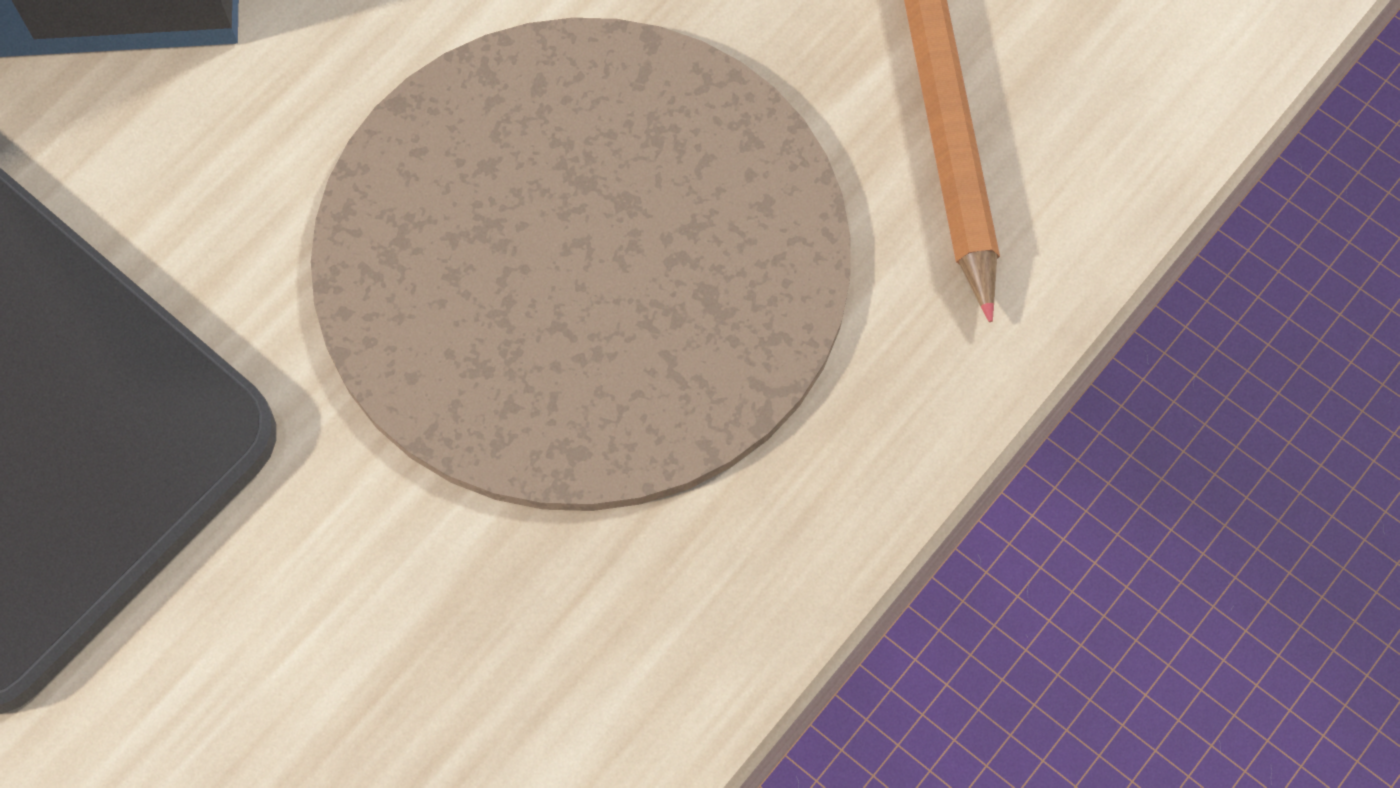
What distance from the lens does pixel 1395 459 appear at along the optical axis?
1.276 meters

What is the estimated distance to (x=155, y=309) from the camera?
376 millimetres

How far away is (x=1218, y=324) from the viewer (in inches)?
51.60

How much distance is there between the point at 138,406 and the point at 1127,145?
199mm

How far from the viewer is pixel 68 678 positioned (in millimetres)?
358

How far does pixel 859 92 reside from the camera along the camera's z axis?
1.325ft

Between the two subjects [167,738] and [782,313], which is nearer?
[167,738]

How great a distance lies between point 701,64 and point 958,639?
0.872 meters

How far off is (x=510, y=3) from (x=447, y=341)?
3.09 inches

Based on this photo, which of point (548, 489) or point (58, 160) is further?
point (58, 160)

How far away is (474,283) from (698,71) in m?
0.064

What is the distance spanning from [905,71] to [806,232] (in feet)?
0.145

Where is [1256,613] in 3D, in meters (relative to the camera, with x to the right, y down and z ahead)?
(0.346, 0.137, 1.237)

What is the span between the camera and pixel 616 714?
1.168 feet

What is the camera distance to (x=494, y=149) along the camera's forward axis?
394 mm

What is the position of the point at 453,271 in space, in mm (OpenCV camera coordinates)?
(-48, -24, 384)

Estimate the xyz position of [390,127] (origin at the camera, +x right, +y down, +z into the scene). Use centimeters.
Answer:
(-6.2, -5.3, 39.6)

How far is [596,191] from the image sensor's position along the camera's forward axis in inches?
15.38

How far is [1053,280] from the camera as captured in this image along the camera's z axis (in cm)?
38.8

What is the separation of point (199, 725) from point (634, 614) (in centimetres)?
8.0

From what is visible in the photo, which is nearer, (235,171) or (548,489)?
(548,489)
